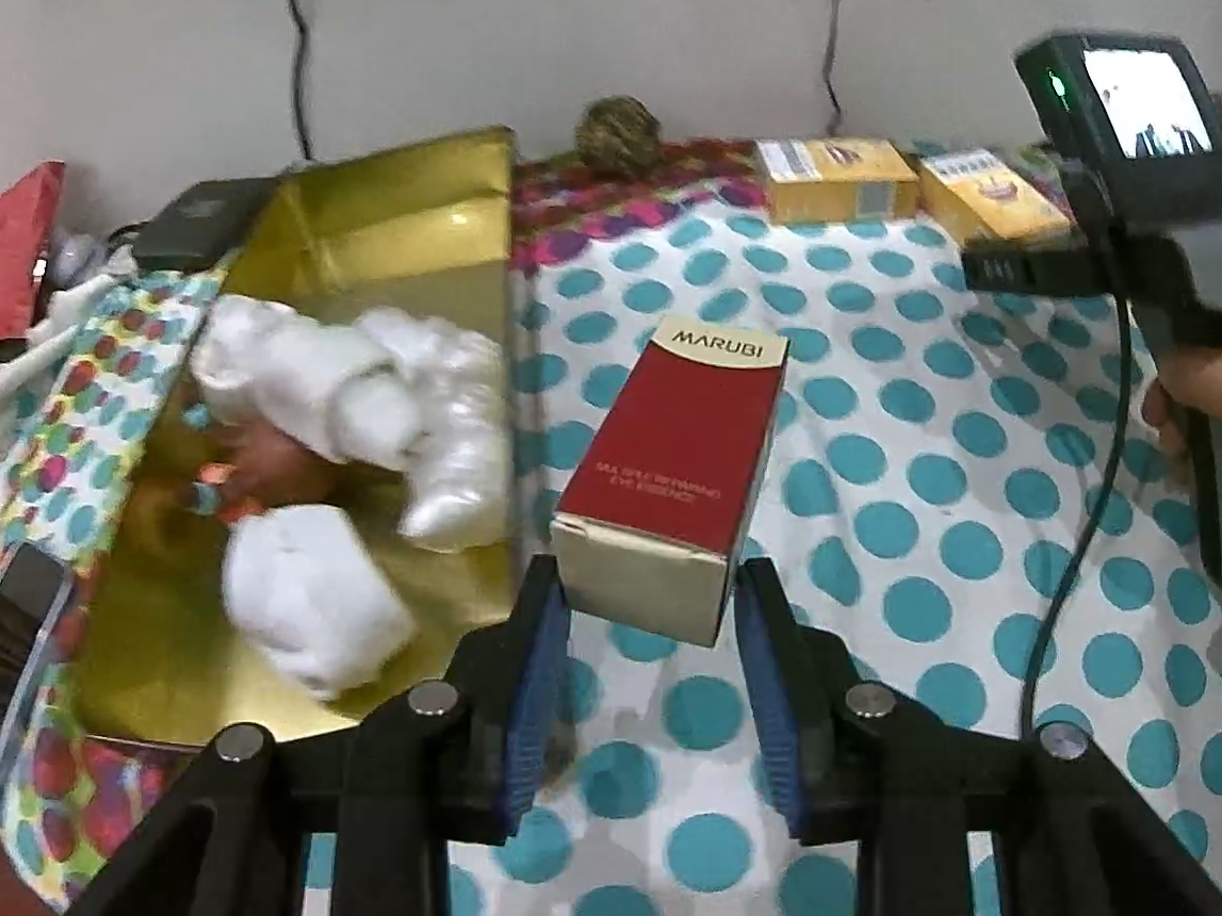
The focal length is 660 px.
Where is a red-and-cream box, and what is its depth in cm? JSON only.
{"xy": [657, 507], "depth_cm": 9.8}
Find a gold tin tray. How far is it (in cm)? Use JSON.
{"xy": [403, 228], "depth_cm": 37.5}
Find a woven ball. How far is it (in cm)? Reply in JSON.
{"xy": [616, 132], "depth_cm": 36.6}
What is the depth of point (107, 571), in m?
0.158
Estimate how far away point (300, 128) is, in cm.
42.3
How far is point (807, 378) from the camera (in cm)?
27.1
